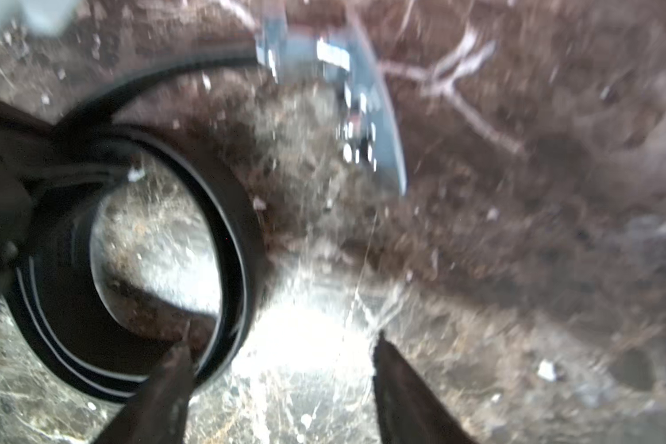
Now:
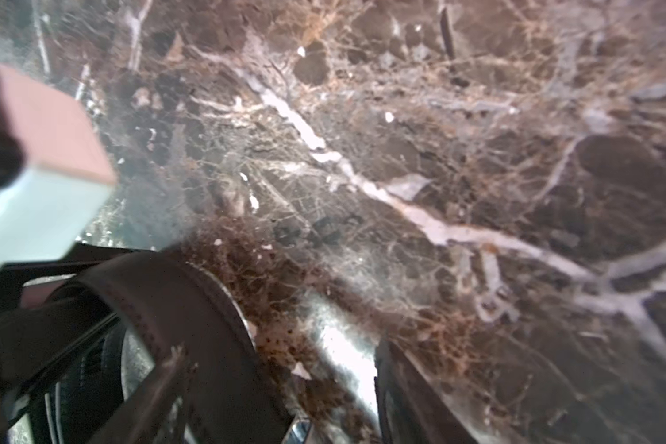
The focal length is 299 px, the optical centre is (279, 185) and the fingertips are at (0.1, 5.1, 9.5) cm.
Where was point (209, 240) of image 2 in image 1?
[168, 126]
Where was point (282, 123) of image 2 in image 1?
[225, 15]
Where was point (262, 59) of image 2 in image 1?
out of view
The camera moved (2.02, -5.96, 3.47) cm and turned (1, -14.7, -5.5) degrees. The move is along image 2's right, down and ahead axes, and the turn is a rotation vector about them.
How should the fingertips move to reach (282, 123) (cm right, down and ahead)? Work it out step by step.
Match in image 1: (225, 15)
Lens distortion: small, but non-square pixels can throw off triangulation
Depth by eye ≈ 13.3 cm
Right of the camera ≈ 0.1 cm
Down from the camera ≈ -2.5 cm
From the fingertips = (right, down, depth) − fingertips = (0.1, -2.5, 13.3) − (0.1, 5.1, 9.5) = (0.0, -7.6, 3.8) cm
Between the fingers? no
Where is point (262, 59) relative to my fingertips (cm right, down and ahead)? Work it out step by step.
Match in image 1: out of view, so can't triangulate
Depth by eye ≈ 13.9 cm
Right of the camera ≈ -0.8 cm
Down from the camera ≈ -5.5 cm
From the fingertips = (right, down, depth) − fingertips = (-0.8, -5.5, 13.9) − (0.1, 5.1, 9.5) = (-0.9, -10.6, 4.4) cm
Between the fingers? no
